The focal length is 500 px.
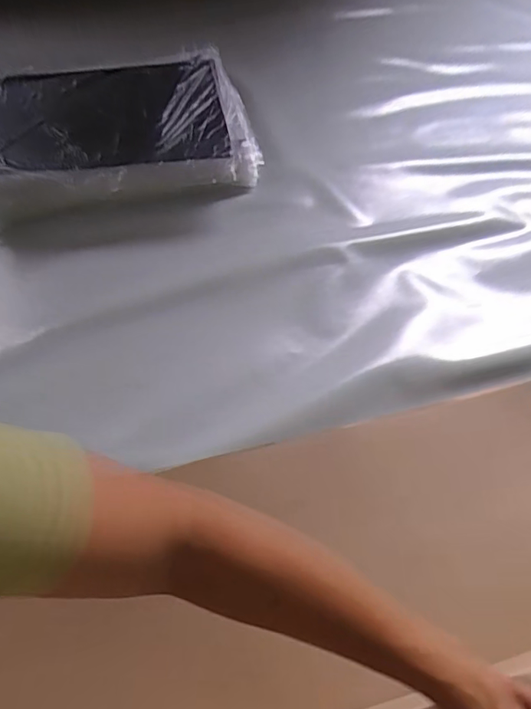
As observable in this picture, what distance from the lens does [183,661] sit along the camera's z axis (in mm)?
449

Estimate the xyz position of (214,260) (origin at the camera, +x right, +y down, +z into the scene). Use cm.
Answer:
(-6.9, -12.6, 67.7)

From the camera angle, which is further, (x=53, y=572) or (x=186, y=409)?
(x=186, y=409)

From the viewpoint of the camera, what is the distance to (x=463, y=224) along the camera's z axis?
28.38 inches

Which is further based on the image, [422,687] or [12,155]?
[12,155]

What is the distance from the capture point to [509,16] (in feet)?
3.458

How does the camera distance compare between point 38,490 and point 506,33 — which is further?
point 506,33

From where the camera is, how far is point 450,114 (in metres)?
0.842

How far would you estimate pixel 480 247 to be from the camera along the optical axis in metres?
0.697

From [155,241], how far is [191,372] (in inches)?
8.49

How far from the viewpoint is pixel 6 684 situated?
43.9 cm

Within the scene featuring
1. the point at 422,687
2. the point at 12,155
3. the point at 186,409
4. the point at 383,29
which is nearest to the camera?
the point at 422,687

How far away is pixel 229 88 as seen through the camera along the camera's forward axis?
76.5 centimetres

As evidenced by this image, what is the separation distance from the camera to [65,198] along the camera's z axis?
669 millimetres

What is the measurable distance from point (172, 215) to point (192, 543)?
0.536 metres

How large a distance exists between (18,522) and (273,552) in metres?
0.140

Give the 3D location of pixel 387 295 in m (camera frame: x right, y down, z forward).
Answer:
(0.152, -0.073, 0.635)

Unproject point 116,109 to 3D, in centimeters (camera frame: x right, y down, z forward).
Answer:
(-22.7, -37.0, 76.2)

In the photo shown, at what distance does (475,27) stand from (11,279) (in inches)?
41.07

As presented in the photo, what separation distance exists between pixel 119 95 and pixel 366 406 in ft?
1.974

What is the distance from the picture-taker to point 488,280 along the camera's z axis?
672 mm

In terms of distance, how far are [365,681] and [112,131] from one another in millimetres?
745

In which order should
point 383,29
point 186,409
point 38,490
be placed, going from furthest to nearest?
point 383,29 → point 186,409 → point 38,490
